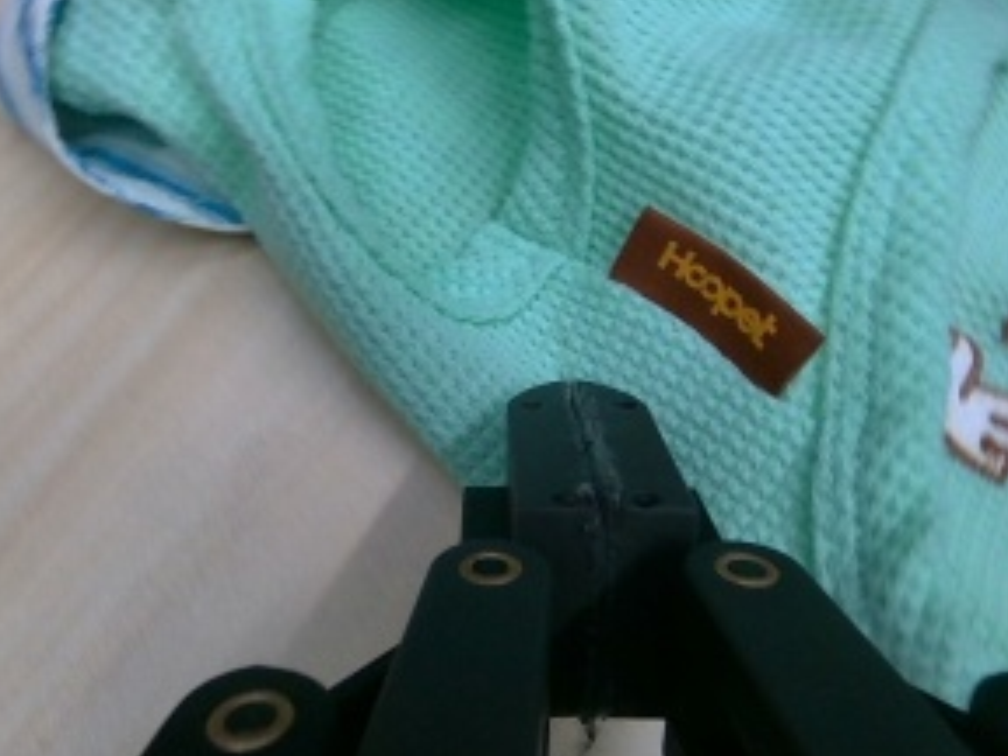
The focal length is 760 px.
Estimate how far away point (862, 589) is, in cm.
9.2
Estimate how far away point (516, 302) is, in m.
0.099
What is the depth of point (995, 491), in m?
0.119
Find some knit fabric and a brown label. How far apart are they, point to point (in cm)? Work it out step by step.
Knit fabric: pixel (950, 145), depth ~ 11.6 cm
Brown label: pixel (677, 267), depth ~ 10.0 cm
Difference in the image plane ~ 5.1 cm
Depth difference = 11.6 - 10.0 = 1.6 cm
Distance = sqrt(difference in the image plane**2 + depth difference**2) = sqrt(5.1**2 + 1.6**2) = 5.3 cm
